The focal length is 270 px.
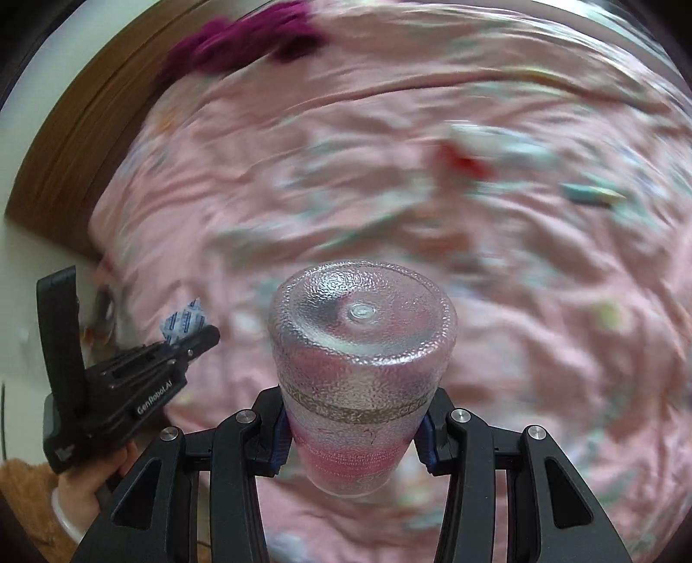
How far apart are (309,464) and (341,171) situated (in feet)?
1.024

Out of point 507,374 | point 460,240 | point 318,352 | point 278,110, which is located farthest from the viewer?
point 278,110

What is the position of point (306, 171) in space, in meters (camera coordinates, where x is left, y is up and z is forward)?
(0.060, 0.173, 0.334)

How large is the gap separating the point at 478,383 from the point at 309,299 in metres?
0.166

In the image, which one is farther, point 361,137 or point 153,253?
point 153,253

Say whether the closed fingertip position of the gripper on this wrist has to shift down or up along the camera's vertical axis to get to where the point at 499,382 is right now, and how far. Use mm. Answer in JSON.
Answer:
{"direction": "down", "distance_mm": 29}

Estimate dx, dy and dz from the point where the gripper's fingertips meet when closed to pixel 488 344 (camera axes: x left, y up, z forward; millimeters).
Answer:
(-108, 0, 59)

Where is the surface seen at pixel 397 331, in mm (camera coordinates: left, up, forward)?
(-12, -8, 64)

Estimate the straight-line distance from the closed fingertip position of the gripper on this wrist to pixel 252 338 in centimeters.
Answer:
18.3

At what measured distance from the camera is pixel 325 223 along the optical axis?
0.941 ft

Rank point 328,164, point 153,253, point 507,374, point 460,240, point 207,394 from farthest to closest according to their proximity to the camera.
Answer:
point 153,253 → point 328,164 → point 207,394 → point 460,240 → point 507,374

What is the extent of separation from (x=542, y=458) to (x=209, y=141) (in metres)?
0.642

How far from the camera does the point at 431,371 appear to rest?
0.061m

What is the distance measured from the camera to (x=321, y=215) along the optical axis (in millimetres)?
296

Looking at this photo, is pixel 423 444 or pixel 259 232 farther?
pixel 259 232

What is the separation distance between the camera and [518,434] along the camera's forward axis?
0.068m

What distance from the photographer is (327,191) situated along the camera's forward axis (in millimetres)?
308

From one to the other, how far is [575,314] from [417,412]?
20.0 centimetres

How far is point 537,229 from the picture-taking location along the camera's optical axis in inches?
7.87

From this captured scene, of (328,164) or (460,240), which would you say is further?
(328,164)

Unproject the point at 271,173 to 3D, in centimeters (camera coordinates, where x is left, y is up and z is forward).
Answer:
(12.0, 19.1, 36.6)

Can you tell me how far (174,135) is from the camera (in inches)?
17.12

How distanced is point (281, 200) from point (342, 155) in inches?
3.99

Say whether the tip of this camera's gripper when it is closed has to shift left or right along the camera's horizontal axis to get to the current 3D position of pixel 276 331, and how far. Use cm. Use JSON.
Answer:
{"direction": "left", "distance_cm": 2.0}

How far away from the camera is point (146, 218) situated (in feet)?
1.278

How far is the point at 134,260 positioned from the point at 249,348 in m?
0.325

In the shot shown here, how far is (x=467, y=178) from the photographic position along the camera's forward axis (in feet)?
0.792
